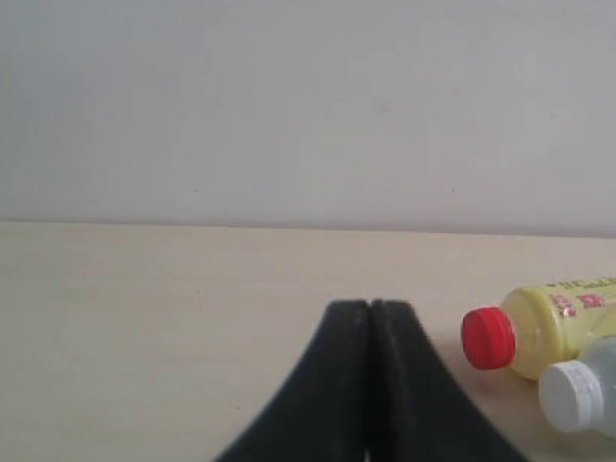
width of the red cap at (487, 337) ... 37 mm
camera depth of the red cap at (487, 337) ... 491 mm
